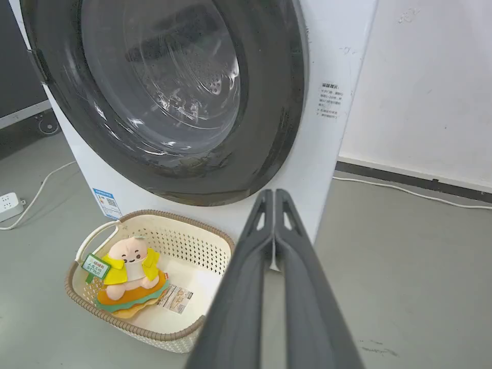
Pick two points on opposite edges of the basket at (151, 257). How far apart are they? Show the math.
Real size ≈ 25.6 cm
Edge pixels: (121, 331), (170, 213)
Apparent size = sqrt((170 - 121)^2 + (331 - 213)^2) = 128 px
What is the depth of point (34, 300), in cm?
57.0
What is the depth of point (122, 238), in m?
0.582
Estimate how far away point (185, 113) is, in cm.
47.9
